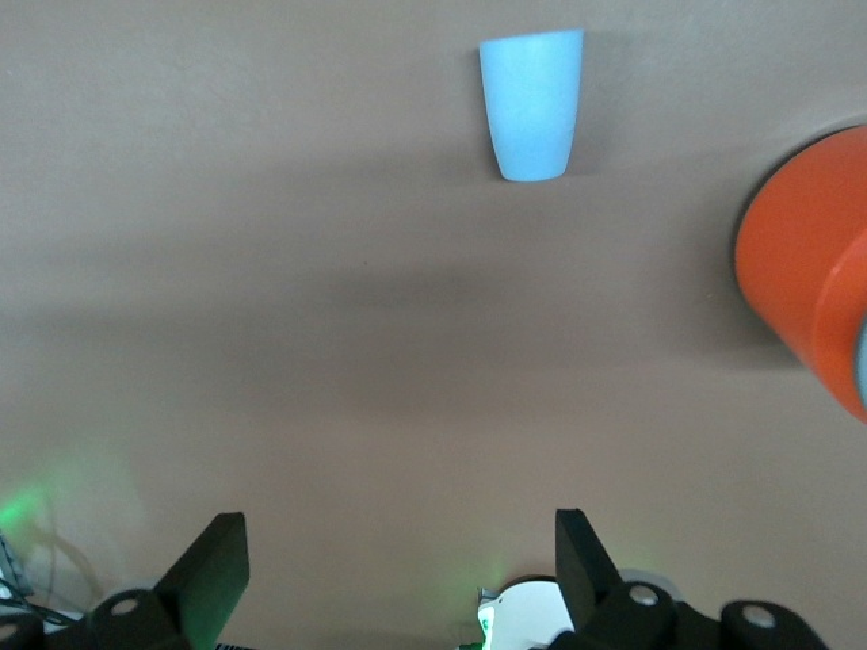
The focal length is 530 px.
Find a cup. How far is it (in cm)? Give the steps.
Location: (531, 71)
Endpoints: (530, 34), (544, 179)
Size in the image = sqrt((544 - 530)^2 + (179 - 34)^2) = 146 px
Actual size ≈ 10.5 cm
Depth = focal length * actual size / size in the image = 530 * 10.5 / 146 = 38.1 cm
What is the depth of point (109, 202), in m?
0.577
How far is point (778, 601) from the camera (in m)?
0.601
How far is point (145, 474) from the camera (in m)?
0.761
